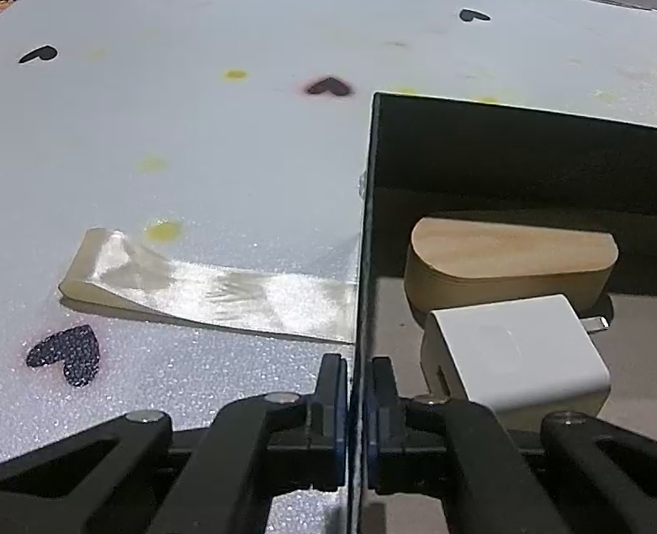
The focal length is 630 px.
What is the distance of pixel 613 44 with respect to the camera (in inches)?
18.97

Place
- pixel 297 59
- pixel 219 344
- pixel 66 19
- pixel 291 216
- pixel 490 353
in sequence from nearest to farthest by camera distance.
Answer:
pixel 490 353 < pixel 219 344 < pixel 291 216 < pixel 297 59 < pixel 66 19

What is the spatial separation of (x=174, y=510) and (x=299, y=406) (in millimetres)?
37

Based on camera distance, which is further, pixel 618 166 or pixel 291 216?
pixel 291 216

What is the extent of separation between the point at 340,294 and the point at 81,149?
17.1 cm

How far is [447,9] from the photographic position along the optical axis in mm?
501

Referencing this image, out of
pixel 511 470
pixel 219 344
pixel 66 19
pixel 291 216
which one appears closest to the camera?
pixel 511 470

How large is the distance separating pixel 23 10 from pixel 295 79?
289 millimetres

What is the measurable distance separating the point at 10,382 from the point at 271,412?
0.148 m

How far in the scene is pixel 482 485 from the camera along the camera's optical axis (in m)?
0.074

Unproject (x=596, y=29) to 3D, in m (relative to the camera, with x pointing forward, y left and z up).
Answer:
(0.505, -0.243, 0.213)

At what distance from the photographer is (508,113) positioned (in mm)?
232

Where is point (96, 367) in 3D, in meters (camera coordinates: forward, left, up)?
(0.212, 0.083, -0.037)

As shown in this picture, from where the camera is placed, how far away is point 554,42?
470 millimetres

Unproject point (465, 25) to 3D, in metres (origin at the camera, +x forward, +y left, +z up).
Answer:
(0.478, -0.111, 0.196)

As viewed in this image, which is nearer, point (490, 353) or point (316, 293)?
point (490, 353)

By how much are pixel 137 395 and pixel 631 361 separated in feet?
0.607

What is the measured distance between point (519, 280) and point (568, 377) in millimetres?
51

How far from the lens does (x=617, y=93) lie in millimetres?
408

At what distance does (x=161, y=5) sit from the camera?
48.1 centimetres

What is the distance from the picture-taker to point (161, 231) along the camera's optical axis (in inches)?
10.69

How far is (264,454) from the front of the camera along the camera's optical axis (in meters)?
0.091
